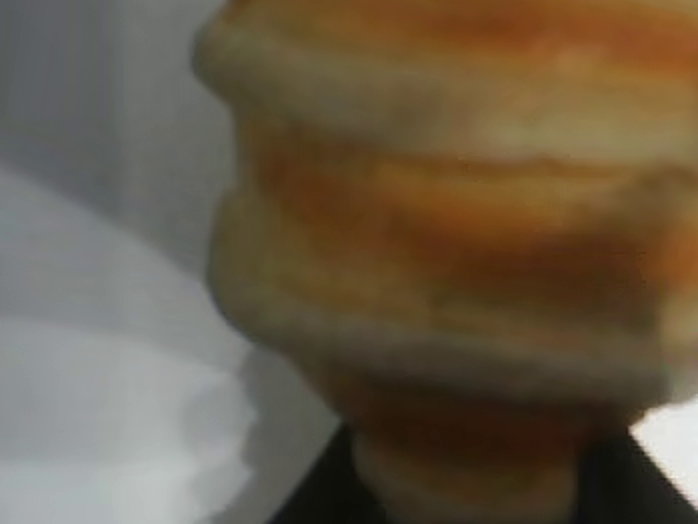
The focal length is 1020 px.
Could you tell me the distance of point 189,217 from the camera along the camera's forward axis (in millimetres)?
161

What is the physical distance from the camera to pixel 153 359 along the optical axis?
0.171 metres

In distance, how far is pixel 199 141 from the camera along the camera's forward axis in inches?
6.16

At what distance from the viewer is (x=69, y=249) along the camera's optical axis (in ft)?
0.539

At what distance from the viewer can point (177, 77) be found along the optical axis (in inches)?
6.01

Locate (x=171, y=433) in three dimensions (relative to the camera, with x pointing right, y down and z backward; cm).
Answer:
(-2.9, 2.8, -17.7)

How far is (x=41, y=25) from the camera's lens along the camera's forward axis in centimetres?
15.0

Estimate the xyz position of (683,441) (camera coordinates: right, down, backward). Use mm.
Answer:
(58, 31, -176)

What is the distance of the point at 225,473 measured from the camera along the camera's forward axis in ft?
0.590

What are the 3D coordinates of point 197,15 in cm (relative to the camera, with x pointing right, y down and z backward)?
(-2.2, -3.6, -14.9)

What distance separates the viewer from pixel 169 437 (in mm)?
177

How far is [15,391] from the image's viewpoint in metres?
0.174
